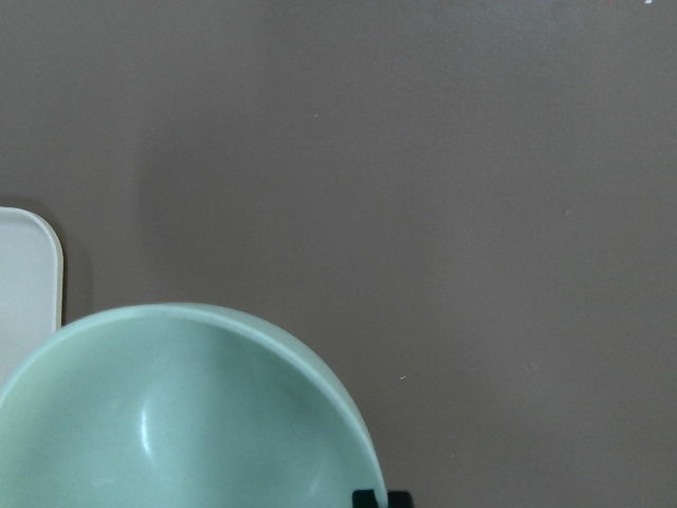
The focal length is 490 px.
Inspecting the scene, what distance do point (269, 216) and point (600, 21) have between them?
0.733 feet

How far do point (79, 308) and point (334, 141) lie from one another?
0.21 m

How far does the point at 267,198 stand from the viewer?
31.3cm

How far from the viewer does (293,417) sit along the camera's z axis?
20.3cm

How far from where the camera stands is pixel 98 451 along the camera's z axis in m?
0.19

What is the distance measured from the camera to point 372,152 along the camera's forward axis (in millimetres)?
300

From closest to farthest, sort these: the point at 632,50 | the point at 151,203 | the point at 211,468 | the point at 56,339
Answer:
1. the point at 56,339
2. the point at 211,468
3. the point at 632,50
4. the point at 151,203

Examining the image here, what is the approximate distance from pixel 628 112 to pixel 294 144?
0.639 ft

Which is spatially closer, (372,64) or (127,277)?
(372,64)

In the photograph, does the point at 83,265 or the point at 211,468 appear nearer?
the point at 211,468

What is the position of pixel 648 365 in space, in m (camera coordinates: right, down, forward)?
(0.179, 0.066, 0.281)

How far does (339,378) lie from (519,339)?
0.11 meters

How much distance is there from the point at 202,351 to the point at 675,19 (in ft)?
0.99

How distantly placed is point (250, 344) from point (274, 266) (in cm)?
11.5

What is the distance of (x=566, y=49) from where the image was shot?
278mm

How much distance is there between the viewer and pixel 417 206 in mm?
297

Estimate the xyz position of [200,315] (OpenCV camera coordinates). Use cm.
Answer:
(-5.5, 2.5, 19.4)

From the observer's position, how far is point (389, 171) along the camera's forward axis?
299mm

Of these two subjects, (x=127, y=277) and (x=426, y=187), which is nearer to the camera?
(x=426, y=187)

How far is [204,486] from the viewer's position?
0.20 metres

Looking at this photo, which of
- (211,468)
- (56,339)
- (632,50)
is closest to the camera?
(56,339)

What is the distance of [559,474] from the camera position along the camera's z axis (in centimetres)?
29.3

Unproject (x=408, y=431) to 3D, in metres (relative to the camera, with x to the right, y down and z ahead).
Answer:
(0.044, 0.112, 0.306)
